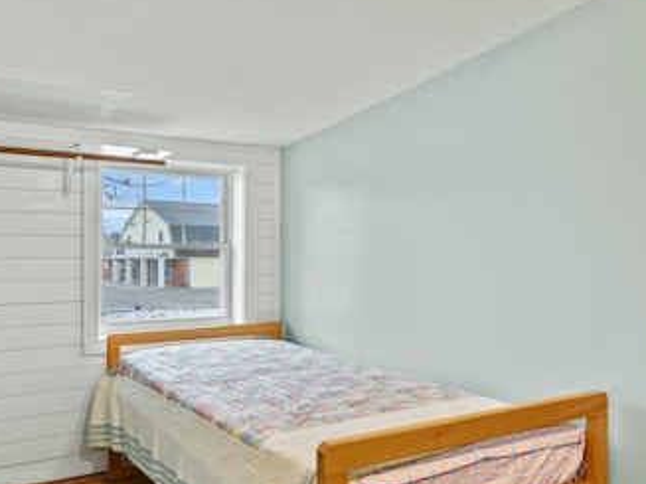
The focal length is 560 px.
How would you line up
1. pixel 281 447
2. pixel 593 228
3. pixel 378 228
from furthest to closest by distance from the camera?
pixel 378 228 > pixel 593 228 > pixel 281 447

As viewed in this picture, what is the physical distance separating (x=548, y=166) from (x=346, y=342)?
1.56 metres

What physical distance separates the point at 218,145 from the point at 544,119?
221cm

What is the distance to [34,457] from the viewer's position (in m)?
3.05

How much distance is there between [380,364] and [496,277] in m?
0.92

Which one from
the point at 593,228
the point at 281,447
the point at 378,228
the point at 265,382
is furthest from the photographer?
the point at 378,228

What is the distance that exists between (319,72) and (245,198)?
1.47 metres

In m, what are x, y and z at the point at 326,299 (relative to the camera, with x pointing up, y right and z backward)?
(-0.36, 0.01, -3.52)

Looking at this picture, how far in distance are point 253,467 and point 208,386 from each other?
2.55 ft

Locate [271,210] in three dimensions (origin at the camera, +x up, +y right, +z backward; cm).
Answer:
(22, -39, -400)

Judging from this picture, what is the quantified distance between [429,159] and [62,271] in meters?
2.16

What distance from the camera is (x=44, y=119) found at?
3.14 m

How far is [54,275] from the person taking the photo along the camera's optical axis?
3142 mm

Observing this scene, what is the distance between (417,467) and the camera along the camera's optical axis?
157 centimetres

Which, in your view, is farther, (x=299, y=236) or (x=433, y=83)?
(x=299, y=236)

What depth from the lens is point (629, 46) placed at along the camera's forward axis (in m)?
1.97

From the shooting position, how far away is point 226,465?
1.85m

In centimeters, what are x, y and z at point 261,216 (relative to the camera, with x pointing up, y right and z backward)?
(18, -45, -395)

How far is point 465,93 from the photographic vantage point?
102 inches

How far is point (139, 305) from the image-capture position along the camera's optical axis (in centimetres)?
362

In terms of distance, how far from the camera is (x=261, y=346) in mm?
3456

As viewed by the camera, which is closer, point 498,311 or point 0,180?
point 498,311

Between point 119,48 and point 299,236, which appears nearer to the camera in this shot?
point 119,48
